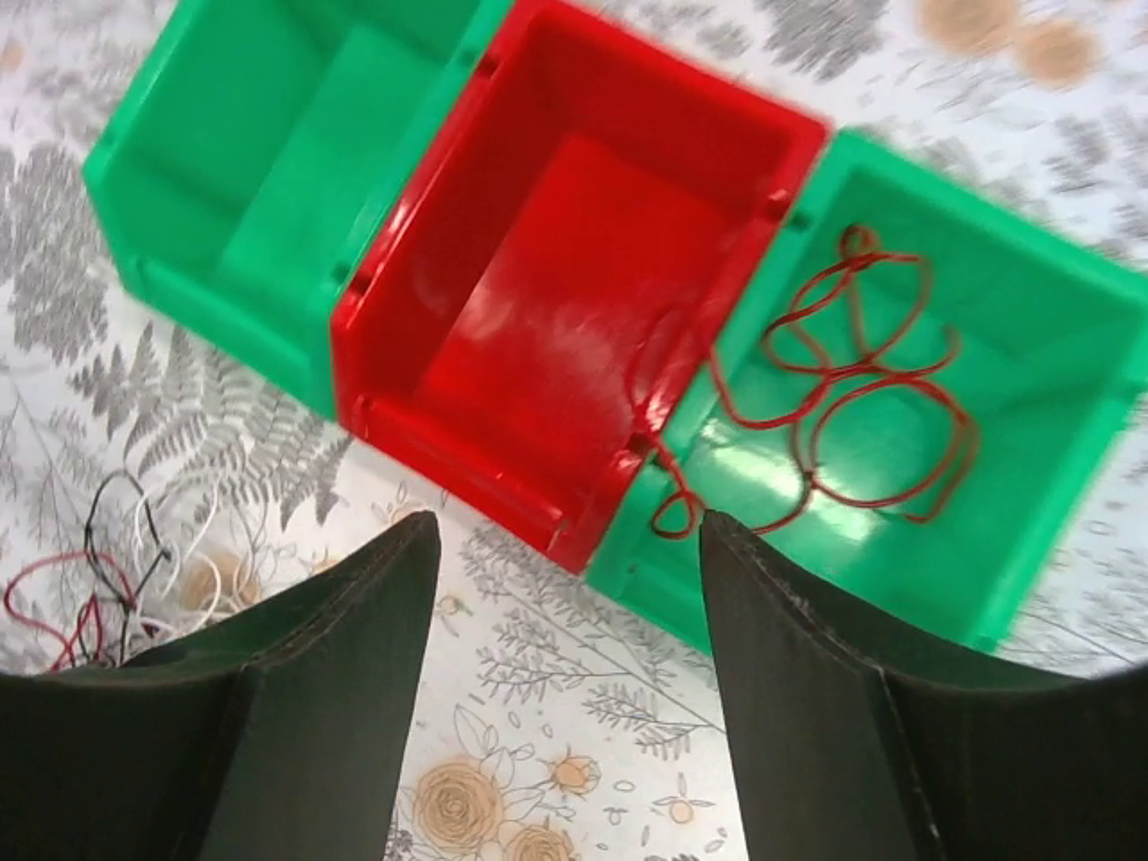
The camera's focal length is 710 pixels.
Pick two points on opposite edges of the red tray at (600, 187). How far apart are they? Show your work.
Physical size ≈ 17.8 cm
Opposite edges: (435, 480), (677, 58)
Apparent size = √((677 − 435)² + (480 − 58)²) = 486 px
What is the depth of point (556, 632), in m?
0.308
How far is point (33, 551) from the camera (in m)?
0.348
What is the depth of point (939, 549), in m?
0.264
